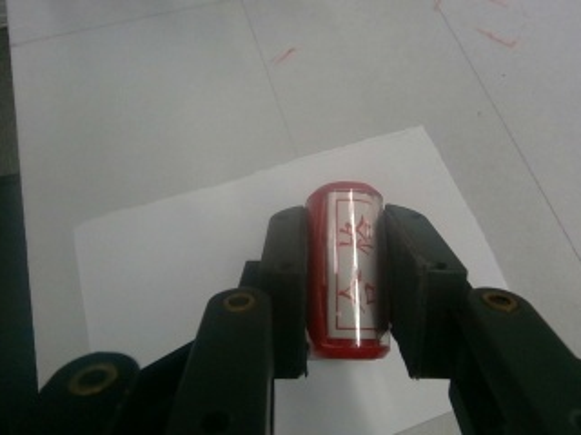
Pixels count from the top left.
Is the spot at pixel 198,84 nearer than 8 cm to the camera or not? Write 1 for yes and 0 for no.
0

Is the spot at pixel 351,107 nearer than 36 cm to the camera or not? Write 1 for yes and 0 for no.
1

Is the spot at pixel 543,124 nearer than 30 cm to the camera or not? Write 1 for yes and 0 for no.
1

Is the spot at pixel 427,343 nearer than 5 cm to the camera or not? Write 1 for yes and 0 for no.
0

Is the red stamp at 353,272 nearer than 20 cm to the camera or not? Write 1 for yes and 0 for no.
1

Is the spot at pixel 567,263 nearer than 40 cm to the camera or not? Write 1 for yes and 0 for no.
1

